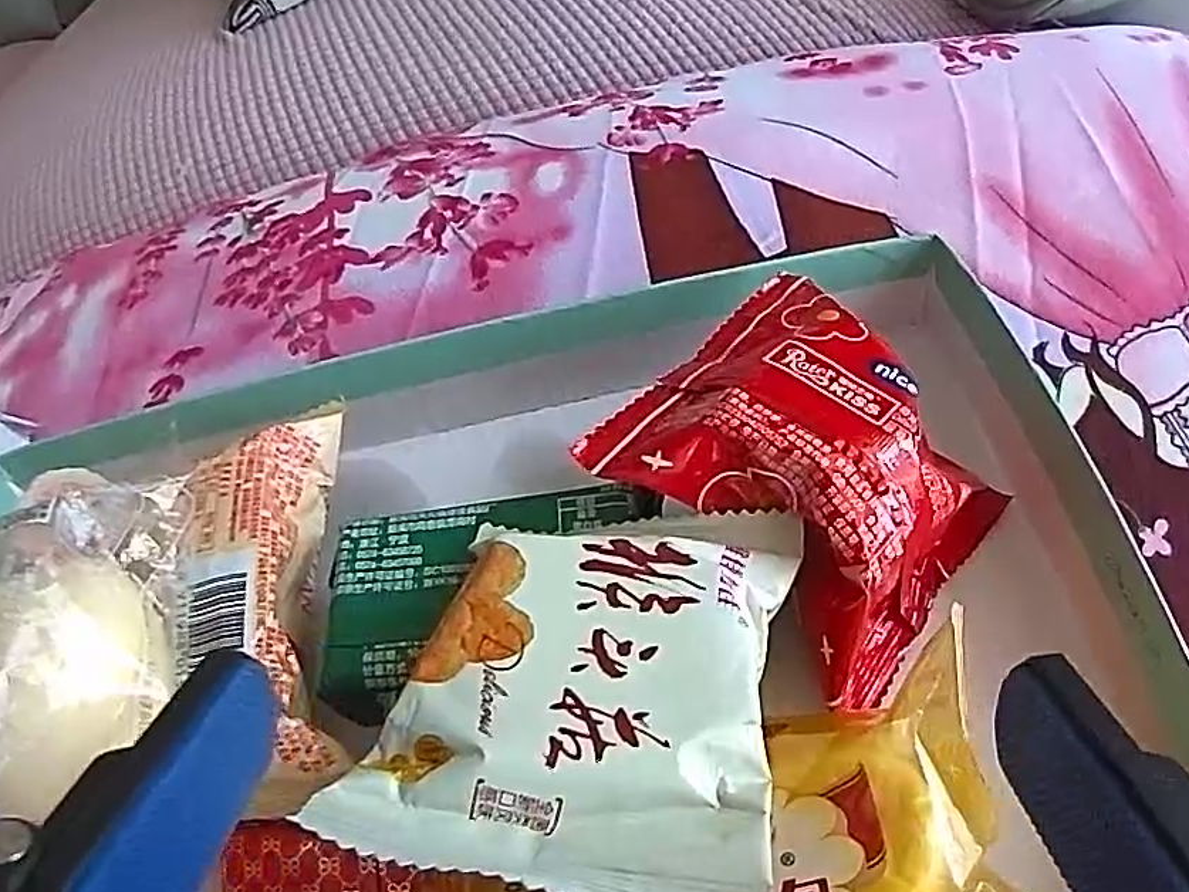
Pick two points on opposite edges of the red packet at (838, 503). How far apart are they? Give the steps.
True size ≈ 7.3 cm
Edges: (689, 360), (934, 595)
Size in pixels = √((934 − 689)² + (595 − 360)²) = 339 px
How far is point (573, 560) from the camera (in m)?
0.150
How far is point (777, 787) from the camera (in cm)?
12.1
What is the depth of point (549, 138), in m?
0.322
